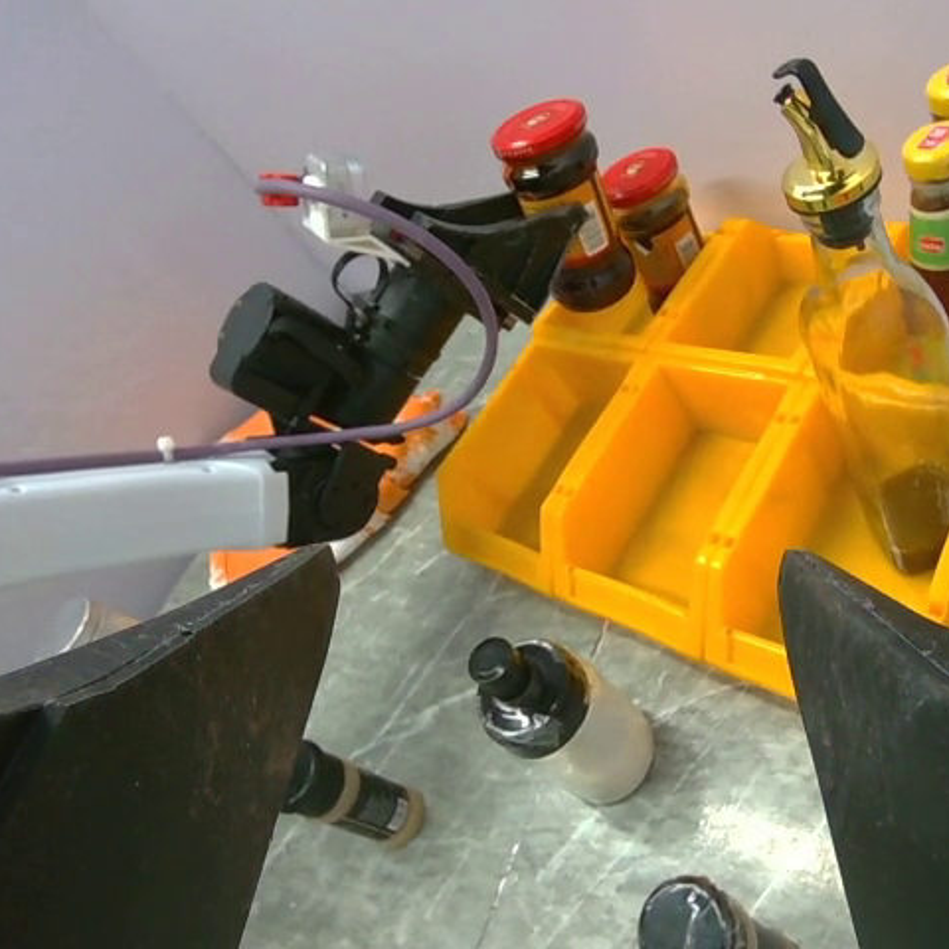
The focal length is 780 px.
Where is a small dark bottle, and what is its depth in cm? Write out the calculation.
Position in the image: (335, 791)
Opposite edges: (345, 829), (366, 771)
Size in pixels = sqrt((366 - 345)**2 + (829 - 771)**2) = 62 px
True size ~ 3.5 cm
Distance = focal length * true size / size in pixels = 780 * 3.5 / 62 = 44.0 cm
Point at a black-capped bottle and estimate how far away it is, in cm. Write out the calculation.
Position in the image: (554, 712)
Opposite edges: (529, 760), (590, 665)
Size in pixels = sqrt((590 - 529)**2 + (760 - 665)**2) = 113 px
True size ~ 5.7 cm
Distance = focal length * true size / size in pixels = 780 * 5.7 / 113 = 39.3 cm
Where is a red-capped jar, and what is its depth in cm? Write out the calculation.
Position in the image: (546, 147)
Opposite edges: (531, 106), (599, 309)
Size in pixels = sqrt((599 - 531)**2 + (309 - 106)**2) = 214 px
True size ~ 14.6 cm
Distance = focal length * true size / size in pixels = 780 * 14.6 / 214 = 53.2 cm
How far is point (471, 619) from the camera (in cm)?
59.3
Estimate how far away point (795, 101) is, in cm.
26.7
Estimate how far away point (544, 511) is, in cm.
51.2
